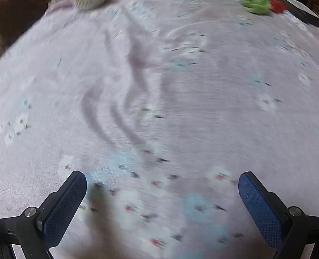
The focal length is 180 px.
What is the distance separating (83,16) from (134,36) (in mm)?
177

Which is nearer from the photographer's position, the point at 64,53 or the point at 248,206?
the point at 248,206

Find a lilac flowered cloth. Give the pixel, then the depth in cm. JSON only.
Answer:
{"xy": [164, 90], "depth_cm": 16.4}

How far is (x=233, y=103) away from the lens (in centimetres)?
15.4

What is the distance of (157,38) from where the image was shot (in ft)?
0.72

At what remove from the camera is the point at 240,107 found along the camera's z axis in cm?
15.1

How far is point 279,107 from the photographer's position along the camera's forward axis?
0.491 ft

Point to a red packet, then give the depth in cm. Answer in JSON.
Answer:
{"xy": [276, 4], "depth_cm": 30.9}

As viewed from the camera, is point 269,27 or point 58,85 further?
point 269,27

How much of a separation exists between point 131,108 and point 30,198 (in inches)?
4.66

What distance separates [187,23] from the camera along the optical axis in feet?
0.81

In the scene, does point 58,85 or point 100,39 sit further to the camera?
point 100,39

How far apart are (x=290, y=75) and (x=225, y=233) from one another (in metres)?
0.20

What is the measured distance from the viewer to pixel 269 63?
0.19 metres

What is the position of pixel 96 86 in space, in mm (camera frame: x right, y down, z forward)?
(-65, -43, 172)

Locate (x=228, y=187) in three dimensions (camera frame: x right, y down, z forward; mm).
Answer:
(48, 40, 114)

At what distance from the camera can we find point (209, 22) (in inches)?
9.86

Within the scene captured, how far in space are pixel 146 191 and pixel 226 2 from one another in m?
0.42

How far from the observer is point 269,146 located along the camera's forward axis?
0.13m
